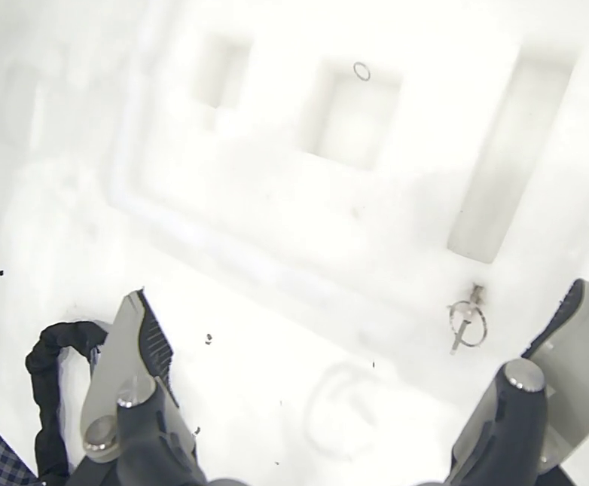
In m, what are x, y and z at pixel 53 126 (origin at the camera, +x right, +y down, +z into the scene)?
(-0.239, -0.115, 0.388)

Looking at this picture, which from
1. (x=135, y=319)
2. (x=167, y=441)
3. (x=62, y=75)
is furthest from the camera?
(x=62, y=75)

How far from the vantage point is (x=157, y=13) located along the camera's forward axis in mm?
269

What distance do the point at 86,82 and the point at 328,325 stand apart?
0.32 metres

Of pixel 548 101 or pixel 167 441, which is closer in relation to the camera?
pixel 167 441

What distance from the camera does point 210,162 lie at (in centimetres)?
24.2

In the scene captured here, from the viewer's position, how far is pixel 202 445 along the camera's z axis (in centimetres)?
29.5

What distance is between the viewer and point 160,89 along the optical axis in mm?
269

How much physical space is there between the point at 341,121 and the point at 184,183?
0.372ft

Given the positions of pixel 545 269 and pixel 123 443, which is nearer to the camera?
pixel 123 443

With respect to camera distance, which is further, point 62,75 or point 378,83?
point 62,75

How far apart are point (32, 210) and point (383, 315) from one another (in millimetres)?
405

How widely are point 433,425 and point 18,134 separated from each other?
1.638 feet

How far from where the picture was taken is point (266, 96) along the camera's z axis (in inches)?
8.78

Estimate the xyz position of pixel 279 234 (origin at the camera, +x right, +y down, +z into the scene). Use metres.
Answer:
(-0.009, -0.005, 0.213)

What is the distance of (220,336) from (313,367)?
82 millimetres

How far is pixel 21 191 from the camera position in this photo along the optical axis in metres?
0.42

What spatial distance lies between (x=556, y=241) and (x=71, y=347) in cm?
43.1

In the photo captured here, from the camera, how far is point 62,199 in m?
0.38

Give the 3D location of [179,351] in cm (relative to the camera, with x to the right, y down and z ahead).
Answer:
(-9.6, 9.0, 30.7)

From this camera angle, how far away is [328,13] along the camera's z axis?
7.88 inches

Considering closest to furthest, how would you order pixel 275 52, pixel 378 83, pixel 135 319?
pixel 135 319
pixel 378 83
pixel 275 52

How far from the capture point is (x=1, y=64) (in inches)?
17.51
